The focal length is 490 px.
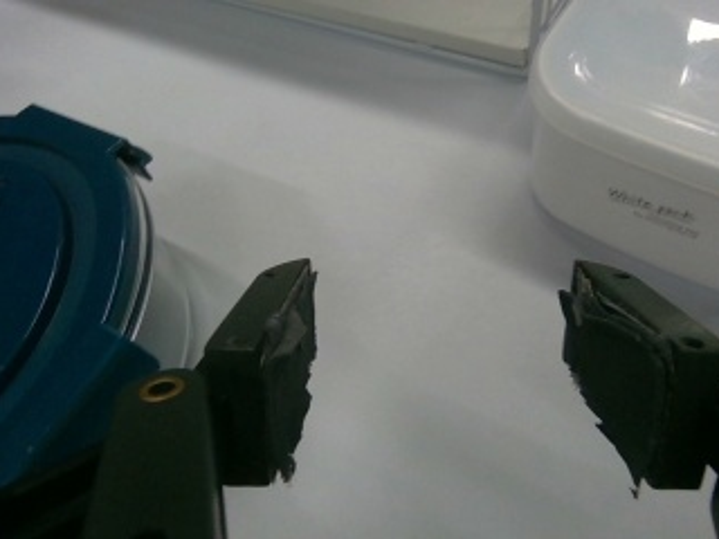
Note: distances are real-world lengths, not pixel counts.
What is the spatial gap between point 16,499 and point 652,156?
0.149m

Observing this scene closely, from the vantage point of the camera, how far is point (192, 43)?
1.005 ft

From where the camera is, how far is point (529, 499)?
14.7cm

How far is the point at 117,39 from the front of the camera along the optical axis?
12.80 inches

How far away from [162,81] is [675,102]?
0.894 ft

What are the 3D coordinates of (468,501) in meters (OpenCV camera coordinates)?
(0.035, 0.073, 0.151)

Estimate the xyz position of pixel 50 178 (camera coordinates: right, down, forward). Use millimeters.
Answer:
(-97, -29, 161)

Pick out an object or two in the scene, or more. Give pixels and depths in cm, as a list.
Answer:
- teal container (25, 293): 13.8 cm

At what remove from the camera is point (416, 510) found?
0.503 ft

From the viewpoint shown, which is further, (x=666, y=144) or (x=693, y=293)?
(x=693, y=293)

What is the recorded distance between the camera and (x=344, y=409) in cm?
17.5

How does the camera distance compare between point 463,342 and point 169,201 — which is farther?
point 169,201

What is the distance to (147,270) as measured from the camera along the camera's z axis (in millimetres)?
144

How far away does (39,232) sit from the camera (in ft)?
0.486

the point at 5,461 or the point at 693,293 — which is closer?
the point at 5,461

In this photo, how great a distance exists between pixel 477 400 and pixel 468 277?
0.048m

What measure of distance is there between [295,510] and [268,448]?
0.102 metres

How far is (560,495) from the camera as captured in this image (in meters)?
0.145
